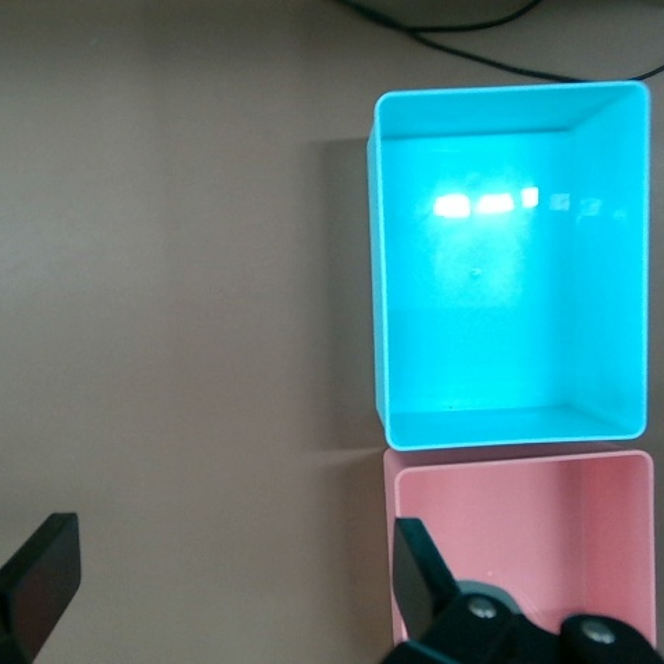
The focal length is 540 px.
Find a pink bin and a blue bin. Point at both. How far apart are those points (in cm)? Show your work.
Pink bin: pixel (544, 522), depth ≈ 59.3 cm
Blue bin: pixel (511, 190), depth ≈ 57.3 cm
Gap across the image ≈ 36.8 cm
Depth gap = 59.3 − 57.3 = 2.0 cm
Distance = √(gap across the image² + depth gap²) = √(36.8² + 2.0²) = 36.9 cm
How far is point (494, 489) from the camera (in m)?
0.590
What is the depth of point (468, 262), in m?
0.578
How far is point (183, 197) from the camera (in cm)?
57.4
